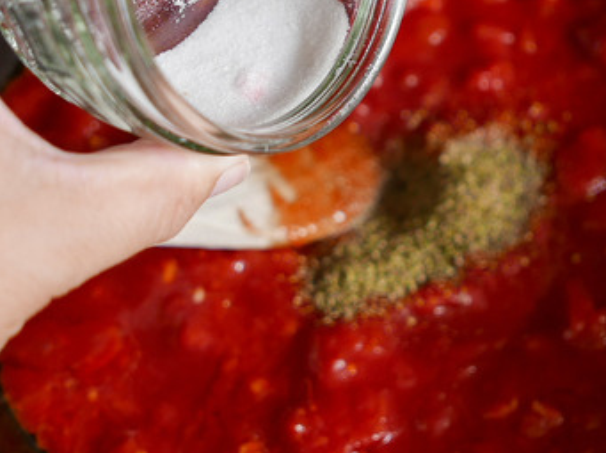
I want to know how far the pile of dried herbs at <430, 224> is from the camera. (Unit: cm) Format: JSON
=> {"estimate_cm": 48.9}
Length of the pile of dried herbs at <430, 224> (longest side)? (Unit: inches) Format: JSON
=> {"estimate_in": 3.4}
